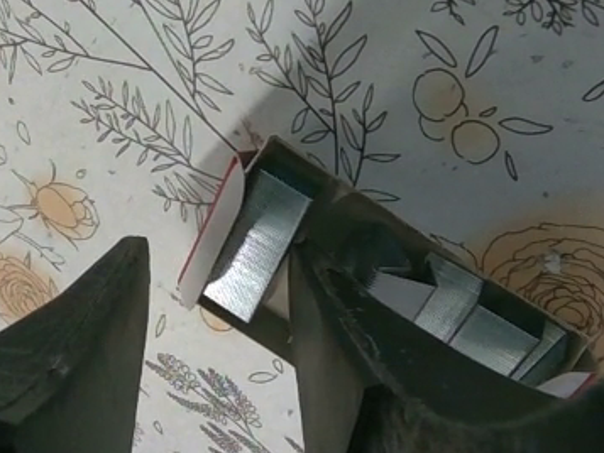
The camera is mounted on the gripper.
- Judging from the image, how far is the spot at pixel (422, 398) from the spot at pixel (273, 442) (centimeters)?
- approx. 12.5 cm
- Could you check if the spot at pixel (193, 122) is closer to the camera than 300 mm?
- yep
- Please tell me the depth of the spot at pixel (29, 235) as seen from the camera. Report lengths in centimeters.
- approx. 18.9 cm
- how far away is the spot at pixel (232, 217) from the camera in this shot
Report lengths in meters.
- approx. 0.149 m
